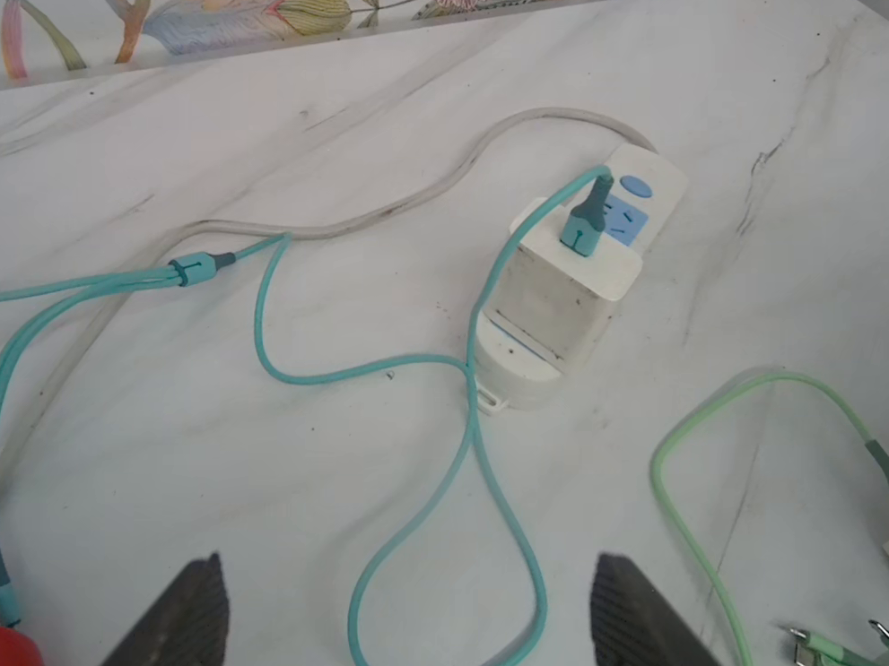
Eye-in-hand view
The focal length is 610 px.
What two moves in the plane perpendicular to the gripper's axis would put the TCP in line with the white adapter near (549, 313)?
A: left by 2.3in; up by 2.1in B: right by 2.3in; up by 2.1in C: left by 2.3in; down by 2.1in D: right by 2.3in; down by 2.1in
D: right by 2.3in; down by 2.1in
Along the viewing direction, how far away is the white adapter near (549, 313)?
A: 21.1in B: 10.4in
B: 10.4in
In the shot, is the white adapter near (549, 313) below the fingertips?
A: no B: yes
A: no
